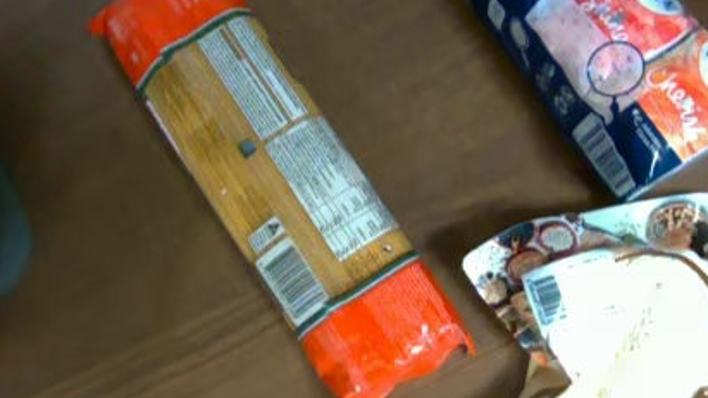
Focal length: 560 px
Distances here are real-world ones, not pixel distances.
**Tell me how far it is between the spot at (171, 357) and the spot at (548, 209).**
247 mm

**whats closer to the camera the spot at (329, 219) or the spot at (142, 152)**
the spot at (329, 219)

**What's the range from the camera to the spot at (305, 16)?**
374 mm

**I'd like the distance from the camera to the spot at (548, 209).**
328 mm

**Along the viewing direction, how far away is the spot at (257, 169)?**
326 mm

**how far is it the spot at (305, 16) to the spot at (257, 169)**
116 mm

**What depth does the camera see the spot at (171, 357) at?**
347 mm

